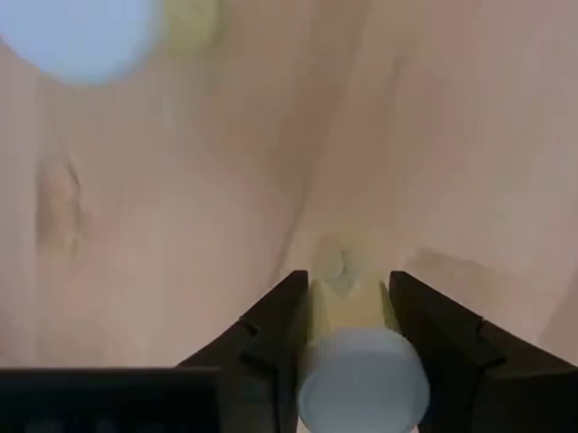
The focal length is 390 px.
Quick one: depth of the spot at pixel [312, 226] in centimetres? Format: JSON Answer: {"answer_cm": 15.1}
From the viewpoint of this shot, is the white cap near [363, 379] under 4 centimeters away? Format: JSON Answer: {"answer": false}
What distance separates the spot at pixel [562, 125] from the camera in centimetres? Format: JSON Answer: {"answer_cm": 12.7}
